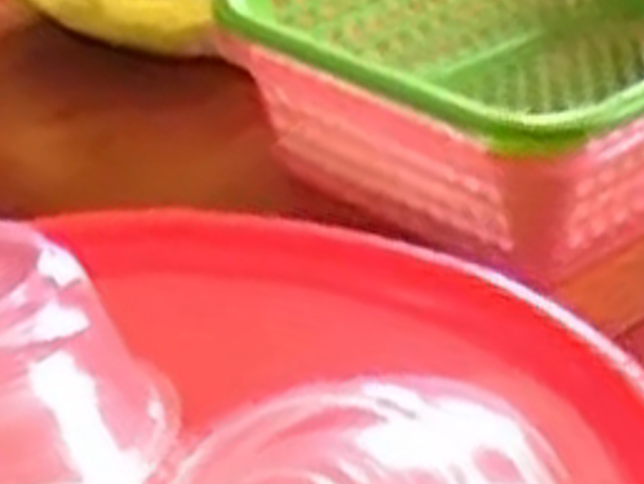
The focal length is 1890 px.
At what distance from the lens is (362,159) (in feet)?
2.75

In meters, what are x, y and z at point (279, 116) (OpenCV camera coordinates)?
(-0.019, -0.056, 0.854)

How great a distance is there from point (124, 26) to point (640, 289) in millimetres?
304

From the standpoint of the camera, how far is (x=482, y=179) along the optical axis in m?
0.75

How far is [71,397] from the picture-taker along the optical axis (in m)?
0.54

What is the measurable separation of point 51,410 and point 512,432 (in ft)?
0.42

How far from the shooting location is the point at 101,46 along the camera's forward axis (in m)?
1.00

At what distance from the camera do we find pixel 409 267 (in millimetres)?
577

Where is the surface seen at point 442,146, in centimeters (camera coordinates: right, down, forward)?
(4.8, -3.8, 75.9)

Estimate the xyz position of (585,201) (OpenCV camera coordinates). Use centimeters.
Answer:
(10.6, -1.6, 75.6)

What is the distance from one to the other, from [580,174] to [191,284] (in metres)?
0.21

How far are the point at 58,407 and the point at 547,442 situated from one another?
0.14m

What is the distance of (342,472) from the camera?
0.51 meters

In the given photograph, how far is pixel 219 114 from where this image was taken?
3.168ft

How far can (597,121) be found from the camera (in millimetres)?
729

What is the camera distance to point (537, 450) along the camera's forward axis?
1.750 feet
